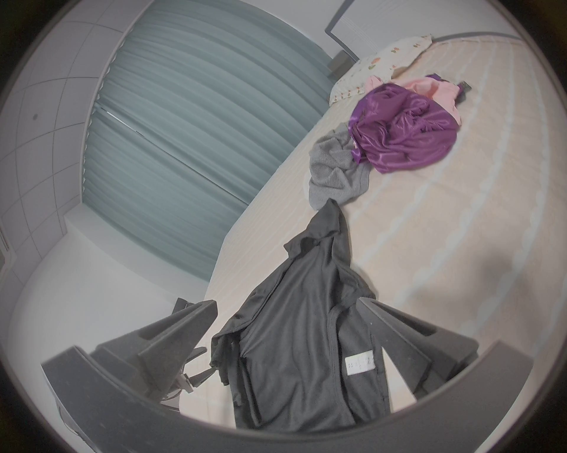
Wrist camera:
(1) From where the camera sits, does the surface at x=164, y=198 lie nearer than the surface at x=254, y=122? Write 1 for yes and 0 for no.
Solution: 0
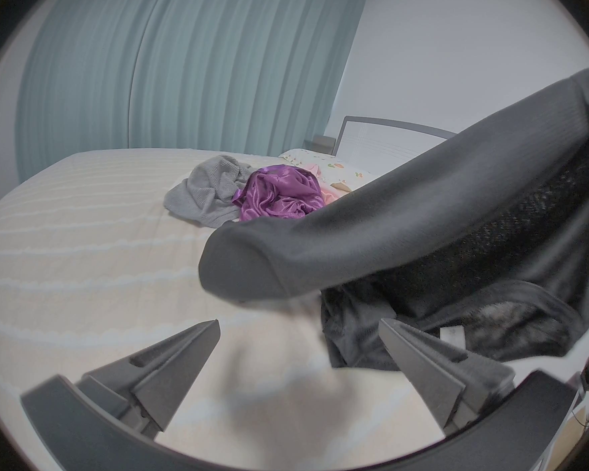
(2) From where the camera sits, does the surface at x=338, y=257 lie nearer than the surface at x=304, y=205? Write 1 for yes and 0 for no.
Solution: 1
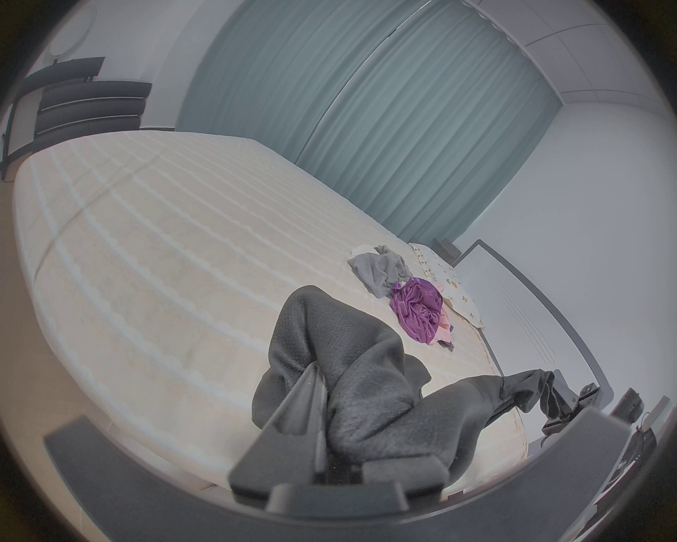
(3) From where the camera sits, does the surface at x=196, y=168 lie nearer than the surface at x=444, y=164? Write 1 for yes and 0 for no.
Solution: 1
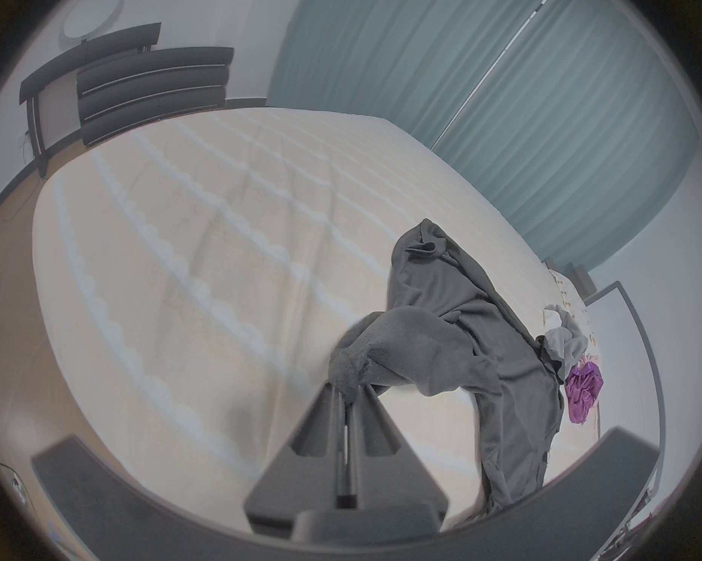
(4) From where the camera sits, does the surface at x=479, y=304 lie nearer than the surface at x=199, y=314? Write 1 for yes and 0 for no.
Solution: 0
